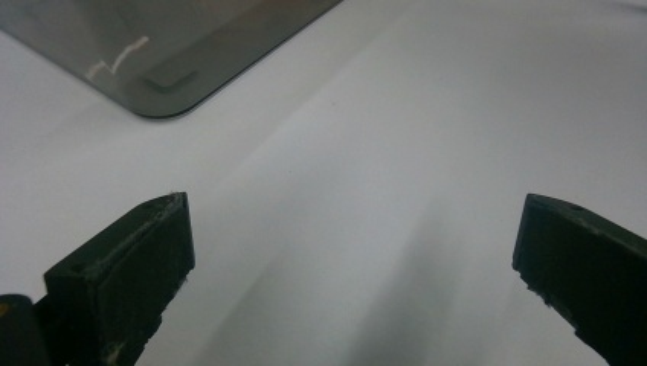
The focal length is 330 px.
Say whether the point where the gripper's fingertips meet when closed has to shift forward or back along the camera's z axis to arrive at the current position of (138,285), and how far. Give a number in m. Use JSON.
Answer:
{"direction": "back", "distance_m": 0.046}

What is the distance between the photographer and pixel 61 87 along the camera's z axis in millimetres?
172

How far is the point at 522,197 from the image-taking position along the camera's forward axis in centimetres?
15.6

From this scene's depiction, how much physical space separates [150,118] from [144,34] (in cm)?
7.3

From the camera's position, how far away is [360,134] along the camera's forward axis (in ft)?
0.558

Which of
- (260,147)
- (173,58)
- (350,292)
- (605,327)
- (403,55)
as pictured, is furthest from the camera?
(403,55)

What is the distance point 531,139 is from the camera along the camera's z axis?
0.585ft

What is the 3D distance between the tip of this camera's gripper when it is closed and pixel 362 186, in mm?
40

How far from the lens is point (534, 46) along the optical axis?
0.230 metres

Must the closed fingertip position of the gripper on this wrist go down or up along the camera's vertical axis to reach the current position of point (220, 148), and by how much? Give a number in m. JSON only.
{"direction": "up", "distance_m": 0.024}

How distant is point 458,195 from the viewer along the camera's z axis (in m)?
0.154

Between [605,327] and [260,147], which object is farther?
[260,147]

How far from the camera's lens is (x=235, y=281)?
124 mm

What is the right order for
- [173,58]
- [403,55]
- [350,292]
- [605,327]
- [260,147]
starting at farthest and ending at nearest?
[403,55] → [173,58] → [260,147] → [350,292] → [605,327]

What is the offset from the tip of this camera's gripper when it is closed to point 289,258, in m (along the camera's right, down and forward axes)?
(-0.023, 0.022, 0.017)

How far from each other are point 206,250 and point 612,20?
339 millimetres

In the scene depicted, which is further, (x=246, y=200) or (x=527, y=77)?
(x=527, y=77)

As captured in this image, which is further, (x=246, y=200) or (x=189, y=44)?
(x=189, y=44)

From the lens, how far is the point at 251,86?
7.22 inches

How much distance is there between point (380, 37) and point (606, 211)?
16.1cm

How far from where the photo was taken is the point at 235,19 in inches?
8.58

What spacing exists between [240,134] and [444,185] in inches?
4.01

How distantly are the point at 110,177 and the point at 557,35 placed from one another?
0.301m

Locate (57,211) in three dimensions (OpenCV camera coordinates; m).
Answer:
(-0.108, 0.011, 0.133)

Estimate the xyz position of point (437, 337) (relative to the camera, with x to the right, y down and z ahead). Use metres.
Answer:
(0.041, 0.056, 0.119)

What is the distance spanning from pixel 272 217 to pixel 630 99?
0.232 metres

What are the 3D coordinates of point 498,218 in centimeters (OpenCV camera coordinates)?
(7.9, 1.6, 14.9)
